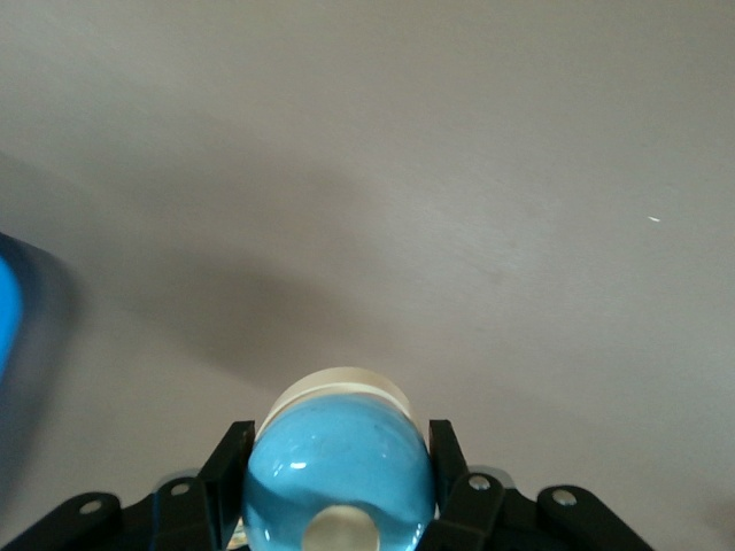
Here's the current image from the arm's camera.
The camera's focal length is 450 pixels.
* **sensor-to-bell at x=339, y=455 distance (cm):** 12.2
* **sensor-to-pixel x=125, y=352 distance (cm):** 27.5
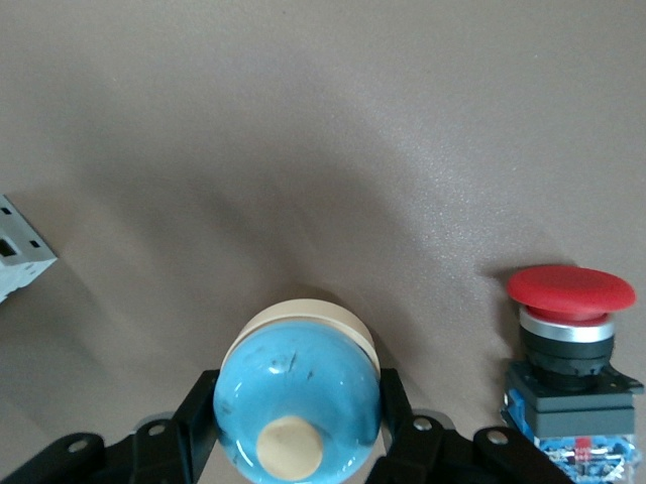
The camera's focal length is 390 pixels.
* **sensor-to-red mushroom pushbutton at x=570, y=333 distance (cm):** 12.5
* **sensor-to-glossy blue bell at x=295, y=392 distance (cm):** 11.9
